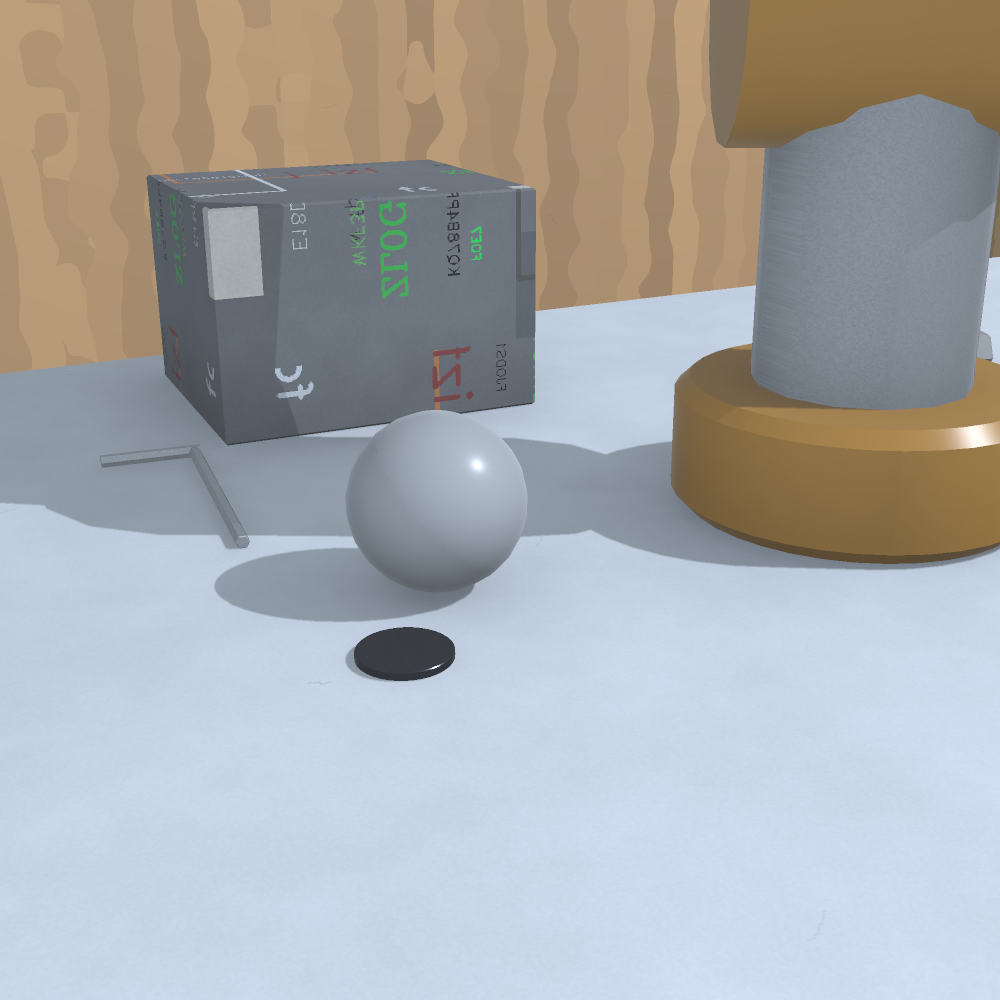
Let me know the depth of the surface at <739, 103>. Roughly 12.3 inches from the viewpoint.
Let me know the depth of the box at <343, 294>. Roughly 16.7 inches from the viewpoint.
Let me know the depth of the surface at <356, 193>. Roughly 16.8 inches from the viewpoint.
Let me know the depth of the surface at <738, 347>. Roughly 15.7 inches from the viewpoint.
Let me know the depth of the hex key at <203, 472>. Roughly 15.4 inches from the viewpoint.
